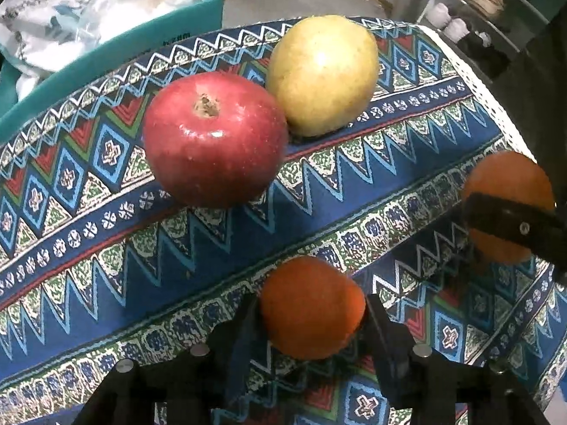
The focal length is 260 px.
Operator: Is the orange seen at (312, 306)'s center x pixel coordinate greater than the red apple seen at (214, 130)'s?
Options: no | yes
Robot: yes
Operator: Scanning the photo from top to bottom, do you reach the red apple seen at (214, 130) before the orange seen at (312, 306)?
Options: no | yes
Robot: yes
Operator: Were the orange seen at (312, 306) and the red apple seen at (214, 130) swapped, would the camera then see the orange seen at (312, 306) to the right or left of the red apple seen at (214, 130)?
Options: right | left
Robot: left
